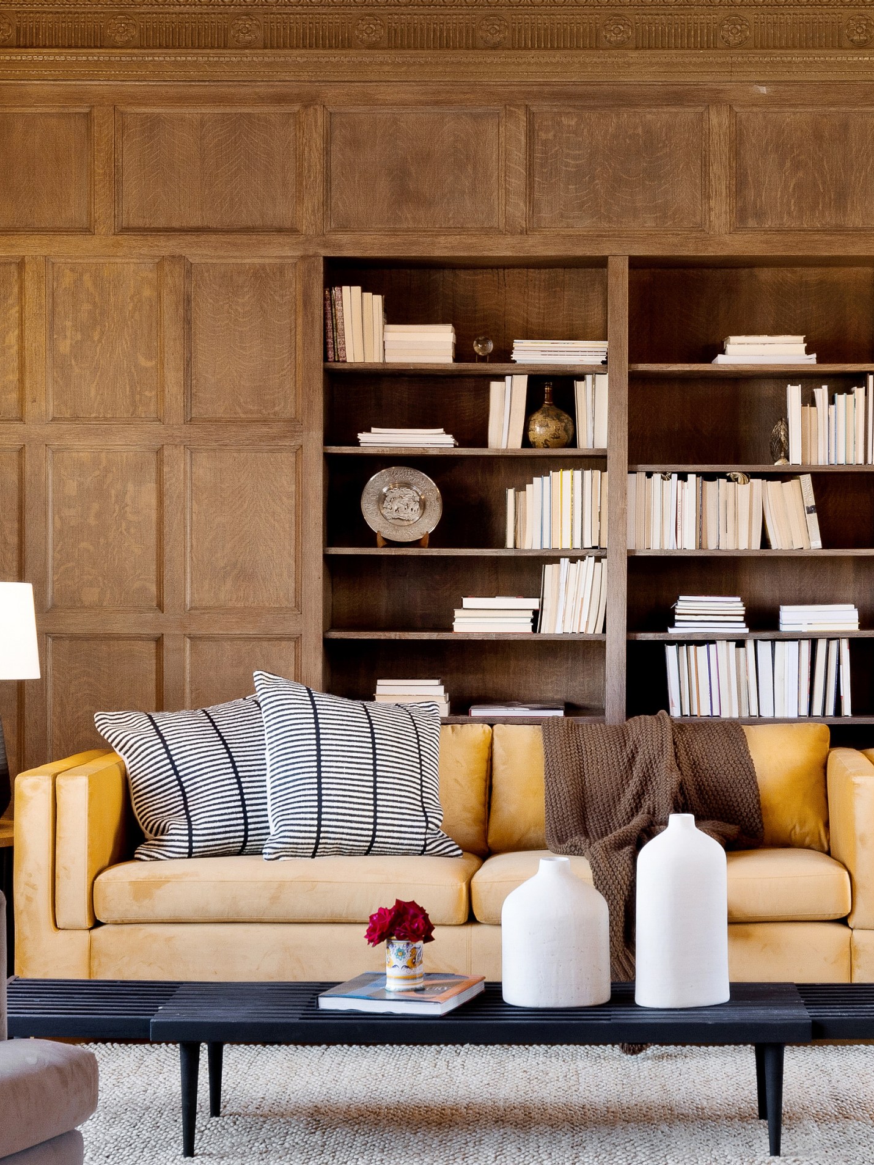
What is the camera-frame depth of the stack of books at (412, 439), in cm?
585.2
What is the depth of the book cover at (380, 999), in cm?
380.7
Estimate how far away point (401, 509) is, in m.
5.95
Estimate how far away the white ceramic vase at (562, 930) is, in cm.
381.1
